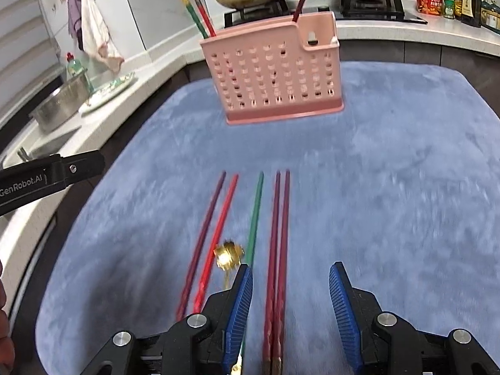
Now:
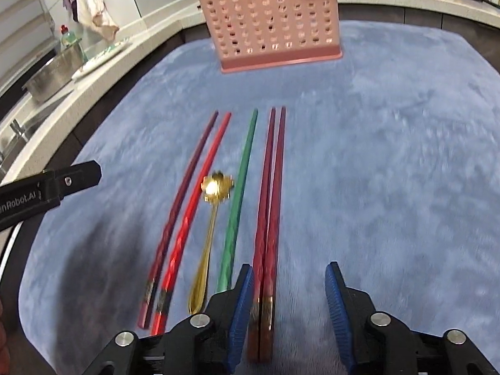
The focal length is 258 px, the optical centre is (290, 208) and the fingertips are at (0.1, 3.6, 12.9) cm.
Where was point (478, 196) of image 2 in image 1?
[465, 260]
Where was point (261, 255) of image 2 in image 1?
[270, 322]
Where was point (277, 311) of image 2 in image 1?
[284, 368]
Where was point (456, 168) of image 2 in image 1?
[447, 232]
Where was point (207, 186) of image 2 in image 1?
[219, 254]
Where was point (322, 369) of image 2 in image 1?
out of view
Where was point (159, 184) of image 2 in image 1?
[174, 246]
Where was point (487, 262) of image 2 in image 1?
[468, 322]
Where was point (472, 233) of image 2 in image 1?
[456, 297]
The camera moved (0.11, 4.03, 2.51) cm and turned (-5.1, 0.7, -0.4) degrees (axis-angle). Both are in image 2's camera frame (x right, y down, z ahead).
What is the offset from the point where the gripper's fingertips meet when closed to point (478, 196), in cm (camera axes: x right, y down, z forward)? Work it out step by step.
Match in image 1: (465, 260)
Lens distortion: too large to triangulate
Estimated depth ≈ 17.0 cm
Right of the camera ≈ 15.4 cm
Down from the camera ≈ -1.0 cm
Offset = (right, down, depth) − fingertips = (15.4, -1.0, 17.0) − (0.1, 3.6, 12.9) = (15.3, -4.6, 4.1) cm
Would closing now pinch that exact spot? no
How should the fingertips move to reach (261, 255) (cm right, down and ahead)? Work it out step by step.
Match in image 1: (270, 322)
Lens distortion: too large to triangulate
Estimated depth ≈ 17.3 cm
Right of the camera = (x − centre x) × depth ÷ focal length = (261 − 290) × 17.3 ÷ 258 = -1.9 cm
Down from the camera = (y − centre y) × depth ÷ focal length = (255 − 208) × 17.3 ÷ 258 = 3.2 cm
Offset = (right, down, depth) − fingertips = (-1.9, 3.2, 17.3) − (0.1, 3.6, 12.9) = (-2.0, -0.4, 4.4) cm
Would closing now pinch that exact spot? no
